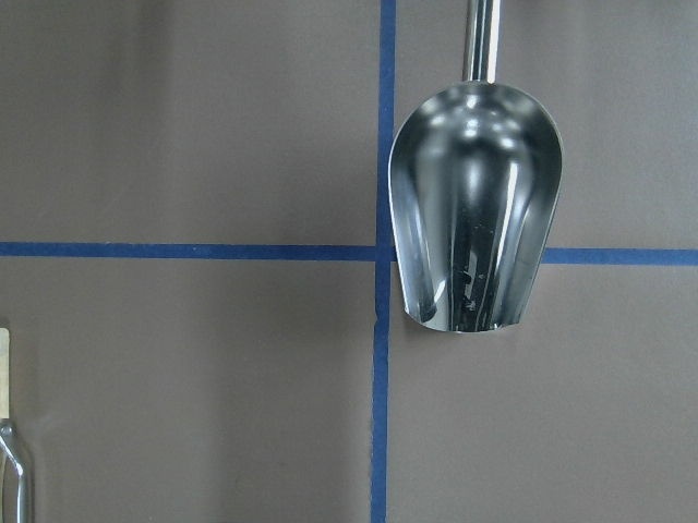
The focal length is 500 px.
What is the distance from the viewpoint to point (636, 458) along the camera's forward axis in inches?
12.37

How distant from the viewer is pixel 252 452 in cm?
33.5

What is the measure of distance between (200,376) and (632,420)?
279 mm

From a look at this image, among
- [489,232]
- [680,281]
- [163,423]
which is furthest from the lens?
[163,423]

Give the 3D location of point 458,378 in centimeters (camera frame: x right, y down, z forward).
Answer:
(7.0, 7.7, 32.5)

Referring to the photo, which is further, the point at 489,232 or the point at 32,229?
the point at 32,229

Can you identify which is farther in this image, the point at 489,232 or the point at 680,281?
the point at 680,281

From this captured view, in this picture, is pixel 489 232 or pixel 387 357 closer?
pixel 489 232

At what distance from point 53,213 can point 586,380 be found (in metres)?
0.374

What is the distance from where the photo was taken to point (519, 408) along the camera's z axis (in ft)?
1.053

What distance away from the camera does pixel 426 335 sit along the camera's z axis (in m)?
0.328

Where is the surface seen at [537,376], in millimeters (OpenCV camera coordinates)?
(119, 74, 321)

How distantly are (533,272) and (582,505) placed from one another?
0.151 metres

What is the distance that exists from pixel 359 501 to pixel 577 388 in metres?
0.157

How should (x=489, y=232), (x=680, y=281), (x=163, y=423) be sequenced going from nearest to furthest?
(x=489, y=232), (x=680, y=281), (x=163, y=423)

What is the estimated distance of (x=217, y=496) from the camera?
336 mm

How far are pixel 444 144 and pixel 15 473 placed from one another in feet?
1.173

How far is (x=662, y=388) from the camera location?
1.031 ft

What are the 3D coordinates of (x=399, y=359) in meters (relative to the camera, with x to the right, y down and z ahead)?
(0.032, 0.065, 0.329)

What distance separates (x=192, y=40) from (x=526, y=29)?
0.225 metres

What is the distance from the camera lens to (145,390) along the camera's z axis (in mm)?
342

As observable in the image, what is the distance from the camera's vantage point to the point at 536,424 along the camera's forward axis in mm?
320

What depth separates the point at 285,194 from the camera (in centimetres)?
33.9
